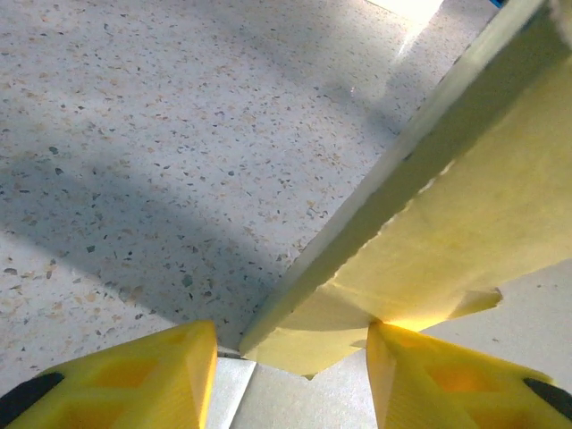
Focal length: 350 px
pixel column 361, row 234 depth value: 0.07 metres.
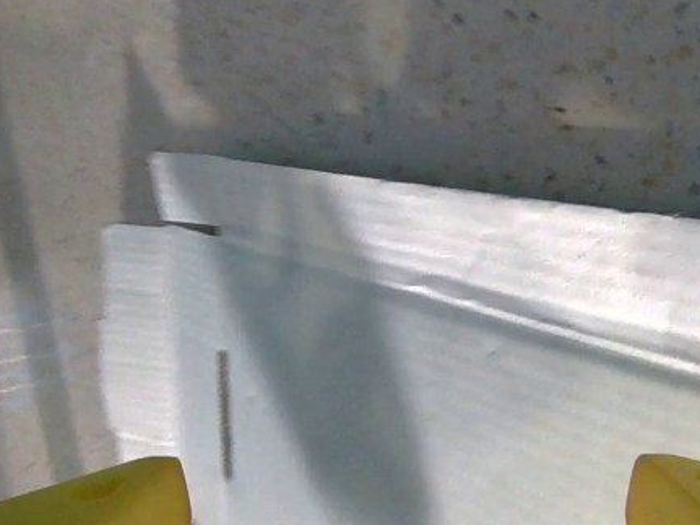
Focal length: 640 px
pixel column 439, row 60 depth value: 0.15 metres.
